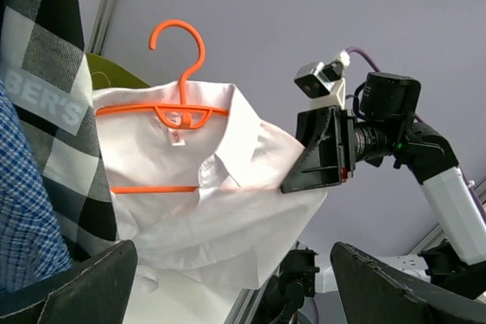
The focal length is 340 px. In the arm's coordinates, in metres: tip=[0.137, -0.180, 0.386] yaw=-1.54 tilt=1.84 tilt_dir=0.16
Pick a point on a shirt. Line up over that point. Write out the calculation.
Shirt: pixel (221, 207)
Spot straight below the gripper: below the picture
Offset right in the picture ~ 0.040 m
Offset up in the picture ~ 0.216 m
Picture right, in the arm's axes = (cos(yaw), sin(yaw)) = (cos(-1.54), sin(-1.54)) = (0.031, -1.000)
Picture up, in the arm's axes = (-sin(yaw), cos(yaw)) = (1.000, 0.031)
Move = offset right * picture right + offset up * picture up = 0.040 * (0.031, -1.000) + 0.216 * (1.000, 0.031) = (0.217, -0.033) m
Goal = tip + move = (0.137, -0.180) + (0.217, -0.033) = (0.354, -0.213) m
Distance to move = sqrt(0.217**2 + (-0.033)**2) = 0.219 m
Lined up already (within 0.02 m)? 0.219 >= 0.02, so no
